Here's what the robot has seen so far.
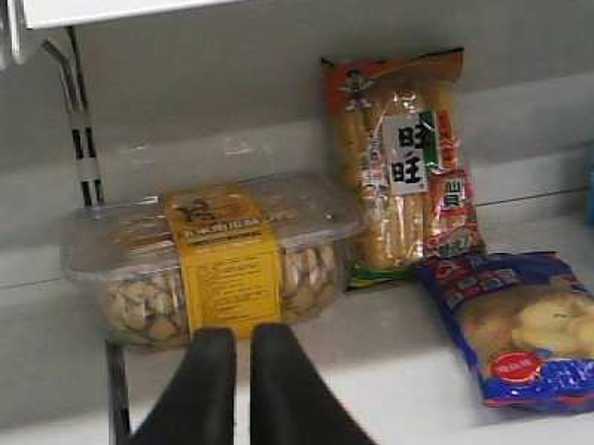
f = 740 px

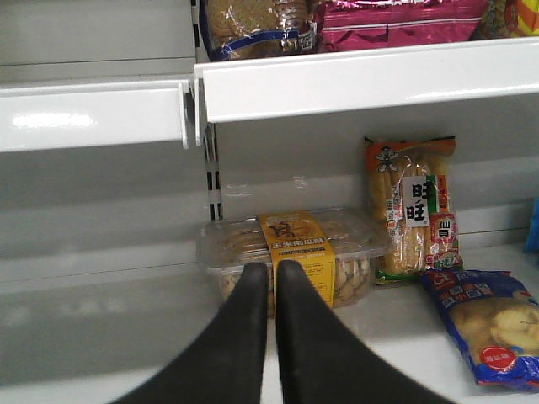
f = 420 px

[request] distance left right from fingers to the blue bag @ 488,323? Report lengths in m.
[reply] I need to move sideways to line up with the blue bag @ 488,323, and the move is 0.229 m right.
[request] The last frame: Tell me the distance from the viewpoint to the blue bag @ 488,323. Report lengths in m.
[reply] The scene depth at the blue bag @ 488,323 is 0.434 m.
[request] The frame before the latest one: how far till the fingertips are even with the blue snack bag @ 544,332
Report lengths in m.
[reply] Along where the gripper points, the separation between its tips and the blue snack bag @ 544,332 is 0.317 m.
